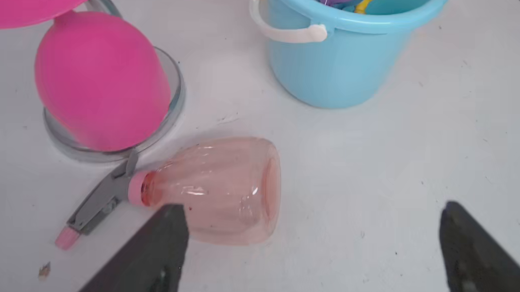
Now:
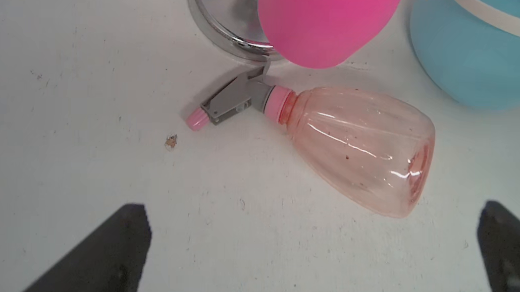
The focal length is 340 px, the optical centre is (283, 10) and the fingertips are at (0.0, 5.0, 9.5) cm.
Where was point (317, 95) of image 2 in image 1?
[169, 166]
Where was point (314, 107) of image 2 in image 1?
[168, 177]
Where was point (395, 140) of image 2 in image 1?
[236, 174]
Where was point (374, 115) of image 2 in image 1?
[217, 160]
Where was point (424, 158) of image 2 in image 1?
[265, 176]
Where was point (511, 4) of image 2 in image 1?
[295, 20]
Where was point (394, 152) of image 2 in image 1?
[238, 184]
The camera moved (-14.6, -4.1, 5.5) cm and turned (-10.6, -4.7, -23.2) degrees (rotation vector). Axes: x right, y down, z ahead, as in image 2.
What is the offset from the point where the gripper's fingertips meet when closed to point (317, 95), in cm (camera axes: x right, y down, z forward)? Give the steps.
Same point in image 1: (169, 166)
Lens distortion: small
With the camera's turn undone = (169, 166) rotated by (10.6, 4.7, 23.2) degrees = (168, 47)
Disparity in x = 168 - 317 = -149 px
Pixels from centre = 168 - 283 = -115 px
Depth = (focal length * move right - pixels from centre * move ahead) / disparity = (340 * (-14.6) - (-115) * 5.5) / (-149) = (-4964 - (-632.5)) / (-149) = -4331.5 / (-149) = 29.1 cm
Right of the camera ~ 2.8 cm
Down from the camera ~ 6.8 cm
From the fingertips = (right, down, depth) - fingertips = (2.8, 6.8, 29.1) - (0.0, 5.0, 9.5) = (2.8, 1.8, 19.6) cm
Between the fingers? no
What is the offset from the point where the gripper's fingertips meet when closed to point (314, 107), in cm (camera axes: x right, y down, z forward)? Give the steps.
Same point in image 1: (168, 177)
Lens distortion: small
With the camera's turn undone = (168, 177) rotated by (10.6, 4.7, 23.2) degrees = (164, 56)
Disparity in x = 164 - 314 = -150 px
Pixels from centre = 164 - 283 = -119 px
Depth = (focal length * move right - pixels from centre * move ahead) / disparity = (340 * (-14.6) - (-119) * 5.5) / (-150) = (-4964 - (-654.5)) / (-150) = -4309.5 / (-150) = 28.7 cm
Right of the camera ~ 2.5 cm
Down from the camera ~ 7.7 cm
From the fingertips = (right, down, depth) - fingertips = (2.5, 7.7, 28.7) - (0.0, 5.0, 9.5) = (2.5, 2.7, 19.2) cm
Between the fingers? no
